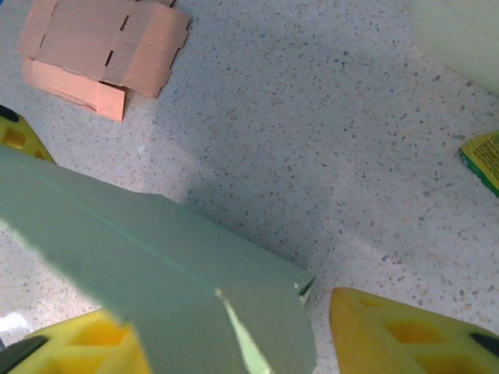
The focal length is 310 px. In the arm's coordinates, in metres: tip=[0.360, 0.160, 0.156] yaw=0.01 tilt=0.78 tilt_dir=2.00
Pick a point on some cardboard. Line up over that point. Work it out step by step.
Cardboard: pixel (107, 47)
Going straight down, the gripper lands at: (328, 280)
Gap right in the picture ~ -0.230 m
Gap up in the picture ~ 0.259 m
Picture right, in the arm's axes = (cos(yaw), sin(yaw)) = (cos(0.01), sin(0.01)) = (1.000, 0.010)
Picture up, in the arm's axes = (-sin(yaw), cos(yaw)) = (-0.010, 1.000)
Move = gap right * picture right + gap up * picture up = -0.230 * (1.000, 0.010) + 0.259 * (-0.010, 1.000) = (-0.233, 0.257) m
Goal = tip + move = (0.360, 0.160) + (-0.233, 0.257) = (0.127, 0.417) m
Distance to move = sqrt((-0.233)**2 + 0.257**2) = 0.347 m
Lined up already (within 0.02 m)? 0.347 >= 0.02, so no
